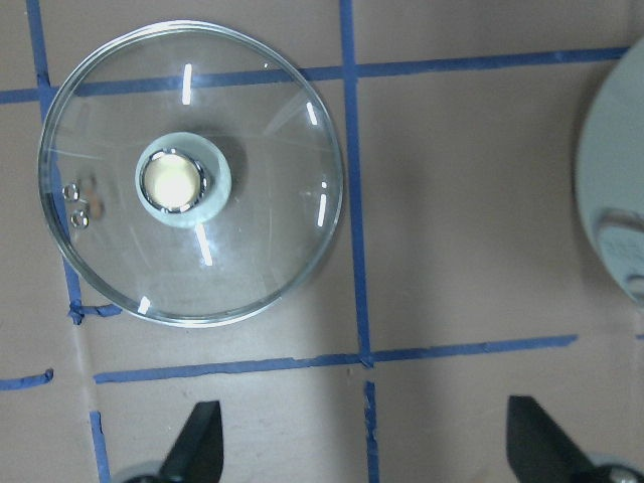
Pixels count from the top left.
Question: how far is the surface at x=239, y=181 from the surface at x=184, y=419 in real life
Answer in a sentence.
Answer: The surface at x=239, y=181 lies at a distance from the surface at x=184, y=419 of about 0.239 m.

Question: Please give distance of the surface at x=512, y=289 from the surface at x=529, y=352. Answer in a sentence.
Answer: The segment joining the surface at x=512, y=289 and the surface at x=529, y=352 has a length of 0.066 m.

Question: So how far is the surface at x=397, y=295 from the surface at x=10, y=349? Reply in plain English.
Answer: Straight-line distance, the surface at x=397, y=295 to the surface at x=10, y=349: 0.373 m.

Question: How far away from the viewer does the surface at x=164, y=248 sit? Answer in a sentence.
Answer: The surface at x=164, y=248 lies at roughly 0.427 m from the camera.

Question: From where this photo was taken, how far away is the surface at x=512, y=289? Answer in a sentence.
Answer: In this image, the depth of the surface at x=512, y=289 is roughly 0.437 m.

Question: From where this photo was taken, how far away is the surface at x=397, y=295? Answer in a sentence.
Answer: The surface at x=397, y=295 has a depth from the camera of 0.436 m.

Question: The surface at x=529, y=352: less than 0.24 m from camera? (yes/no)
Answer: no

